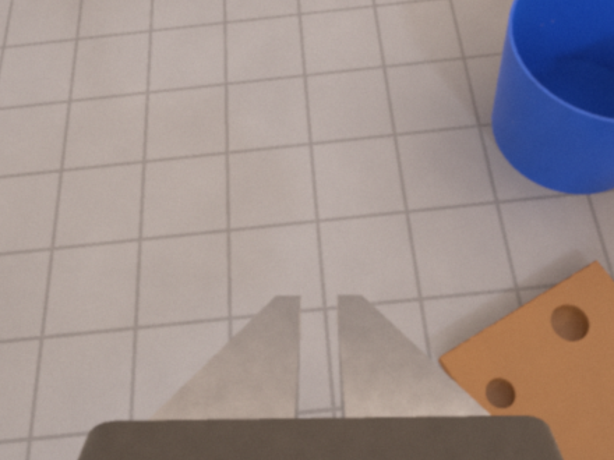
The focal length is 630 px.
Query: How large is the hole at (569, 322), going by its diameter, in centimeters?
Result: 1.3
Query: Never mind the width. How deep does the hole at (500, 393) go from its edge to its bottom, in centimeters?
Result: 0.7
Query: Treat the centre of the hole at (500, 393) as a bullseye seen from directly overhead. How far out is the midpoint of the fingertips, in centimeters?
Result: 5.5
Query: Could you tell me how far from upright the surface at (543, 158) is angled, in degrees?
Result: 4
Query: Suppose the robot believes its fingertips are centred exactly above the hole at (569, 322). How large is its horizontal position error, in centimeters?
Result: 8.2
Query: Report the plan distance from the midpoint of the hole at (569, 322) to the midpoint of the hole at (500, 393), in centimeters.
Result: 3.5
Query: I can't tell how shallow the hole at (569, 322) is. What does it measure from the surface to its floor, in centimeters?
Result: 0.7
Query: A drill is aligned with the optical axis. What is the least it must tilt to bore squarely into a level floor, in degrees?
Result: 23
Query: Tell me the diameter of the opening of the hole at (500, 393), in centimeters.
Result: 1.0
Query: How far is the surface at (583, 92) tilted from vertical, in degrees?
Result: 90
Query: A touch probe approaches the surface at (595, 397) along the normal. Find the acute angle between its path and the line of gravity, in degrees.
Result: 0
